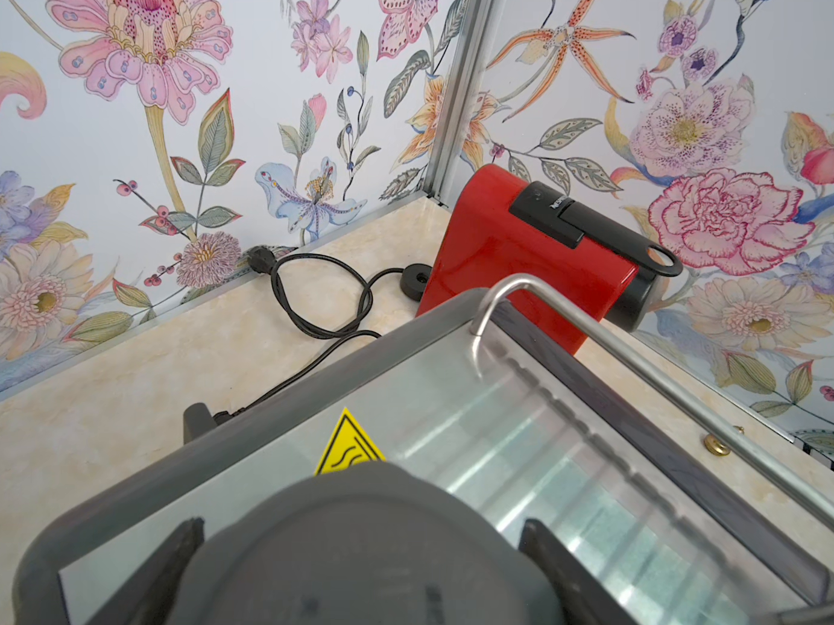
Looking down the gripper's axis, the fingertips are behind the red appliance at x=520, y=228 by 0.332 m.
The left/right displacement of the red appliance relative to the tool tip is 0.155 m to the right.
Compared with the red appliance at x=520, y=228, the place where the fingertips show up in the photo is lower.
